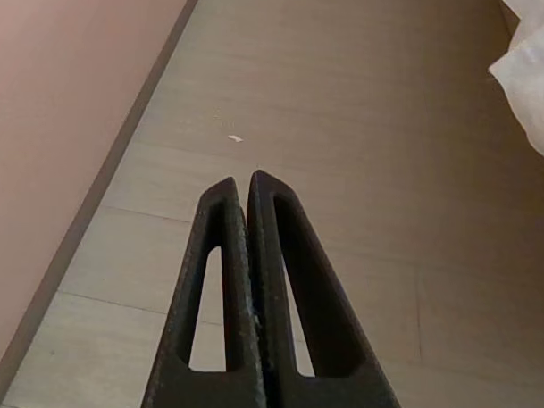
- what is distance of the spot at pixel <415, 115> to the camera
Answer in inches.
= 52.0
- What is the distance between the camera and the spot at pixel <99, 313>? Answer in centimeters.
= 83.0
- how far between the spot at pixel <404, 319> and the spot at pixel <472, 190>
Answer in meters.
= 0.362
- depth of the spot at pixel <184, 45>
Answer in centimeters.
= 141.7
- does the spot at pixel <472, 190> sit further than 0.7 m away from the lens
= yes
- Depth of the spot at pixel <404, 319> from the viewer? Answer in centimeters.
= 91.2
